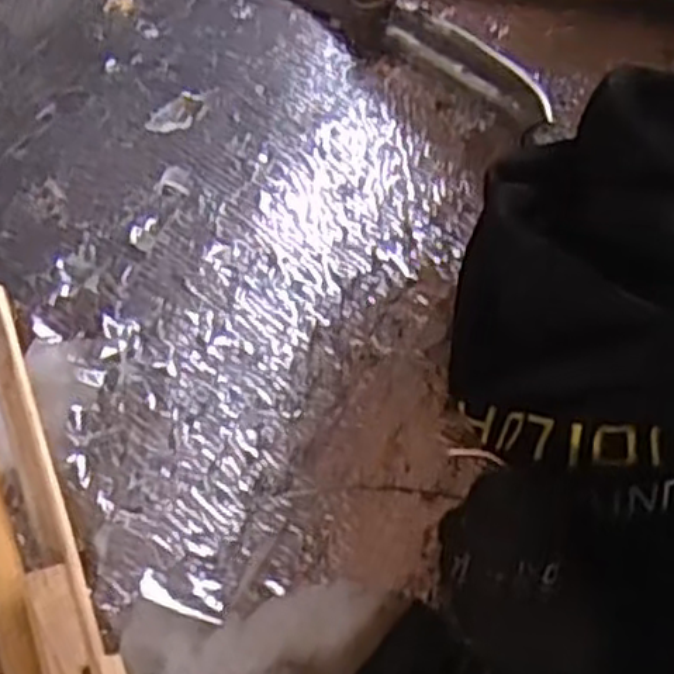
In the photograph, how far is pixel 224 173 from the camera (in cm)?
56.3

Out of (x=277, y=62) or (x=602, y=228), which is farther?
(x=277, y=62)

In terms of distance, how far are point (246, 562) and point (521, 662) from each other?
5.72 inches

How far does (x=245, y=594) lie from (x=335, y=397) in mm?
111

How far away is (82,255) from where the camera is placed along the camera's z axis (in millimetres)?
533

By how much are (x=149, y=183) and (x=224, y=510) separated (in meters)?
0.19

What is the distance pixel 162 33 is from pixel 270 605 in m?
0.35

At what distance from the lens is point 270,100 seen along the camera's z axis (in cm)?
58.9

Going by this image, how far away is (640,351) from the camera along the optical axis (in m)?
0.43

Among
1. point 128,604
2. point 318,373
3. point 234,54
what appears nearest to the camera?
point 128,604

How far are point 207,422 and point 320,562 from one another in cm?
8.9

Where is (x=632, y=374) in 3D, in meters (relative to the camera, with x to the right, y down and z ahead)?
(0.132, 0.017, 0.440)

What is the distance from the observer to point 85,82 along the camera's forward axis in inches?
23.35

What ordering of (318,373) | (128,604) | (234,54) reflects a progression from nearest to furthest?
1. (128,604)
2. (318,373)
3. (234,54)

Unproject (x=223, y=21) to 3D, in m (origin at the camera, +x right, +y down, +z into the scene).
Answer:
(-0.072, -0.198, 0.613)

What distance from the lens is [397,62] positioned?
0.63 meters

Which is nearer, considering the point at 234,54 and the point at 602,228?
the point at 602,228

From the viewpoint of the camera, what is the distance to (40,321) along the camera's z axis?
512mm

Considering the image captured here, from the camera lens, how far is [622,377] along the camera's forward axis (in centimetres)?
44.3

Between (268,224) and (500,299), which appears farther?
(268,224)

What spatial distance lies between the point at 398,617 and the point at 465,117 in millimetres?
308

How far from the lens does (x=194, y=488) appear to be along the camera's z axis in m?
0.49

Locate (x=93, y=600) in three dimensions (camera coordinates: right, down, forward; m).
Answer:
(-0.108, 0.116, 0.451)
